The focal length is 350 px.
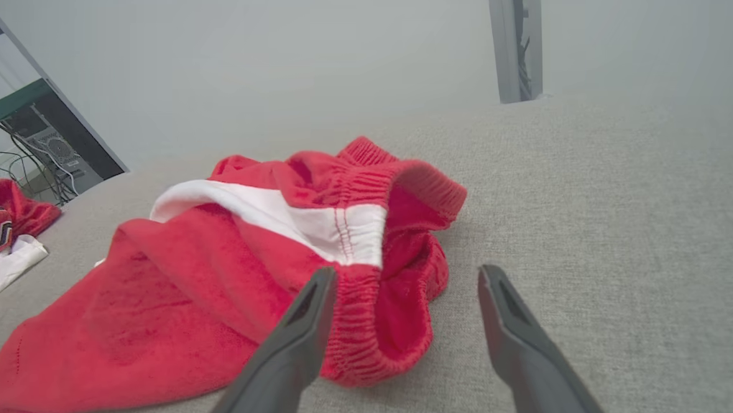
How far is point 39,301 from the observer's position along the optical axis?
0.308 meters

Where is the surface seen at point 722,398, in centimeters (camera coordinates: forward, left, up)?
(9.3, -11.5, -6.1)

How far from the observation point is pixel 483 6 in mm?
537

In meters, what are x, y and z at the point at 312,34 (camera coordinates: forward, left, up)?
(0.645, 0.090, 0.291)

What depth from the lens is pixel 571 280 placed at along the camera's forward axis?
0.147 metres

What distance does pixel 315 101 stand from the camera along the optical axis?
0.716 metres

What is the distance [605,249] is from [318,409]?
148 millimetres

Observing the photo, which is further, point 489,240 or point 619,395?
point 489,240

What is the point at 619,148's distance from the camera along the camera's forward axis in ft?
0.700

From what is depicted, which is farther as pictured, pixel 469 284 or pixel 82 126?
pixel 82 126

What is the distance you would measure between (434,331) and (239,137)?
769mm

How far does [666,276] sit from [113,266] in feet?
0.875

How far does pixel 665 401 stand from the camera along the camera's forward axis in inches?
3.90

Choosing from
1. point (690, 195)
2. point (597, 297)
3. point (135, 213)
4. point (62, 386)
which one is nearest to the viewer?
point (597, 297)

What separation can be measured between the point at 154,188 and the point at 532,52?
1.855ft

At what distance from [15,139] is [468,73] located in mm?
1520

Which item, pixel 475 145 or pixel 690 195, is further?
pixel 475 145

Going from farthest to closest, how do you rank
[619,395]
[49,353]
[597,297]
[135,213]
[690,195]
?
1. [135,213]
2. [49,353]
3. [690,195]
4. [597,297]
5. [619,395]

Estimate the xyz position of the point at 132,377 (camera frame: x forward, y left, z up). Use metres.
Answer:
(0.178, 0.117, -0.086)

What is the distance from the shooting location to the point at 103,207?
0.458 meters

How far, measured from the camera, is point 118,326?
19.1 centimetres

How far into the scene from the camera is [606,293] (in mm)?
136

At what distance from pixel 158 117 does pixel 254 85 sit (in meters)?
0.282
